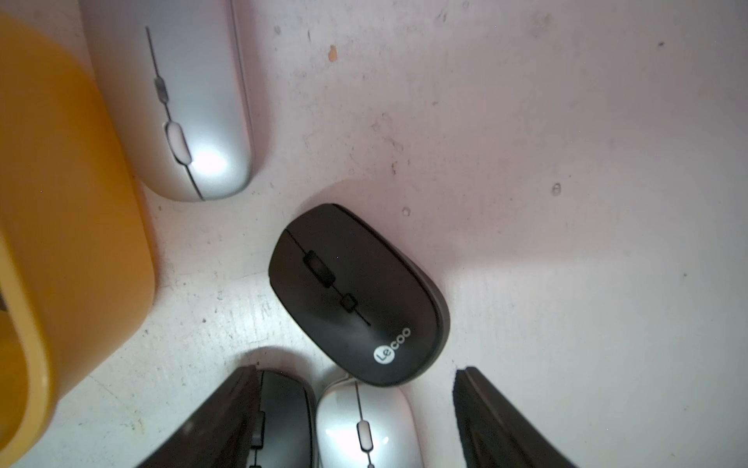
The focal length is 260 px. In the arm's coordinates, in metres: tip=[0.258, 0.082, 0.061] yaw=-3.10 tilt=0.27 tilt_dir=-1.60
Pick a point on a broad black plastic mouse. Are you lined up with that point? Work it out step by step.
Broad black plastic mouse: pixel (284, 423)
Spot straight below the gripper: (362, 341)
Offset right in the image ~ -0.042 m
Offset up in the image ~ -0.052 m
Image right, in the arm's axes = (cos(yaw), sin(yaw)) = (cos(-3.10), sin(-3.10)) = (-0.999, -0.042)
Image up, in the arm's axes = (-sin(yaw), cos(yaw)) = (0.042, -0.999)
Move = offset right * image right + offset up * image up = -0.042 * (-0.999, -0.042) + (-0.052) * (0.042, -0.999) = (0.040, 0.054) m
Target = tip + move = (0.258, 0.082) + (0.040, 0.054) = (0.298, 0.136) m
Distance to move = sqrt(0.040**2 + 0.054**2) = 0.067 m
Lined up (within 0.02 m)? 0.067 >= 0.02, so no
